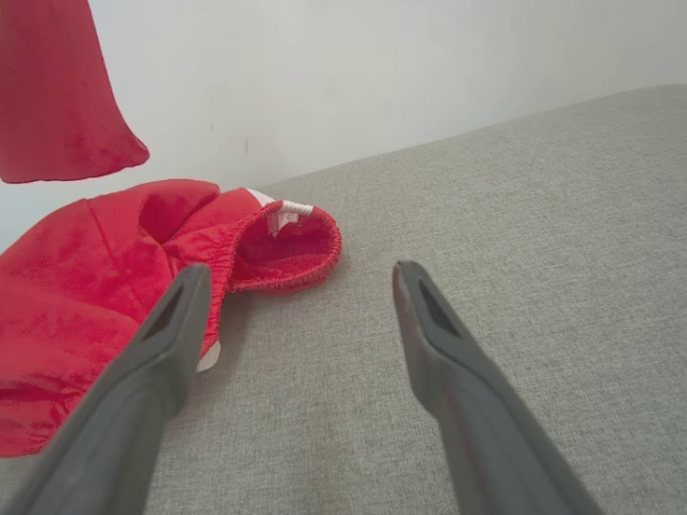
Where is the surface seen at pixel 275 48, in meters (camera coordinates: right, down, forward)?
(-0.080, -0.248, 0.537)

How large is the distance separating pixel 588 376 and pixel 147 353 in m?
0.176

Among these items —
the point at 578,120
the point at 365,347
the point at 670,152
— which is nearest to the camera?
the point at 365,347

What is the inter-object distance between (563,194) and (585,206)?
19mm

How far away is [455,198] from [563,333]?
137mm

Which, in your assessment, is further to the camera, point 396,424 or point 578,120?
point 578,120

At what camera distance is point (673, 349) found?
0.190 metres

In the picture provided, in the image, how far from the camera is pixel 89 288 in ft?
0.690

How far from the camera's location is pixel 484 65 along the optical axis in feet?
1.826

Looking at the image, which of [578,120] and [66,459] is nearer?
[66,459]

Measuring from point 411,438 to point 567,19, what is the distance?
1.786ft

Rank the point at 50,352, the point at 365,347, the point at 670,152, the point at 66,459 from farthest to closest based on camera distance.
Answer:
the point at 670,152
the point at 365,347
the point at 50,352
the point at 66,459

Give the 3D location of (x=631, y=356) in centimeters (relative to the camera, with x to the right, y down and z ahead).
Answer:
(11.9, 4.1, 19.1)

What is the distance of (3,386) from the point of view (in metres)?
0.169

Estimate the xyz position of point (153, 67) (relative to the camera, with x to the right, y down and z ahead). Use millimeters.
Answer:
(-230, -231, 541)

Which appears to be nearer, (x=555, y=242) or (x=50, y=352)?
(x=50, y=352)

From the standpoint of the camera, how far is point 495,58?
553 mm

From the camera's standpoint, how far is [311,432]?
0.195 meters

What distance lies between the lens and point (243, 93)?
1.845 feet

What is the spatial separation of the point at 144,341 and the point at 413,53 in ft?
1.783

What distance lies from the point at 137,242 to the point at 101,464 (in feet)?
0.600

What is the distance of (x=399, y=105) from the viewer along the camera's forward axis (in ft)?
1.895

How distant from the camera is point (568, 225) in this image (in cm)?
26.6
